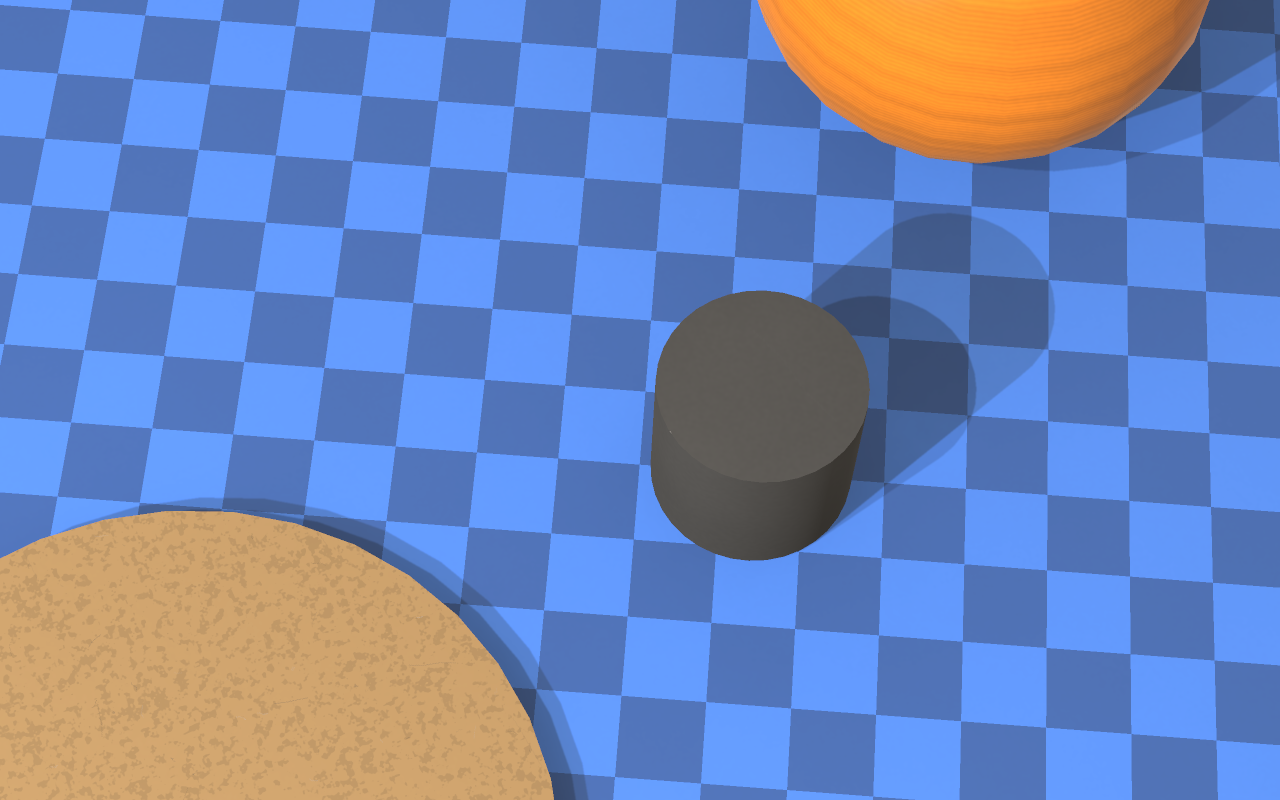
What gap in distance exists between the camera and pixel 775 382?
1.142ft

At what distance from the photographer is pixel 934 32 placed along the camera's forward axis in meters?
0.350

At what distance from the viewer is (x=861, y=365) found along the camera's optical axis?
34.9 centimetres

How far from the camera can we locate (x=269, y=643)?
1.162 feet

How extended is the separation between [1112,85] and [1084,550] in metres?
0.063

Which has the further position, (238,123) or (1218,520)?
(238,123)

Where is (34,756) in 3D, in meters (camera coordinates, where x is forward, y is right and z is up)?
(0.347, -0.078, -0.046)

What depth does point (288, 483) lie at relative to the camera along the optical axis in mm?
369

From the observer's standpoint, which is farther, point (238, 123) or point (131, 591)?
point (238, 123)

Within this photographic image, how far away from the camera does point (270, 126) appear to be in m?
0.394

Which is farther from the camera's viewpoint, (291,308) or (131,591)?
(291,308)

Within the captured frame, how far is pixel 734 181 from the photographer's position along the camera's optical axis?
391 mm

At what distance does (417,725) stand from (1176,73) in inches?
5.91

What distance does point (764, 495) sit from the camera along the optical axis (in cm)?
34.5

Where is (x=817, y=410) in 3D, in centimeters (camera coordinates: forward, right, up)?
(34.6, 2.3, -0.1)

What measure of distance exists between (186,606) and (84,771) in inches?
1.00

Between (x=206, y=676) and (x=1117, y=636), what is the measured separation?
0.121m
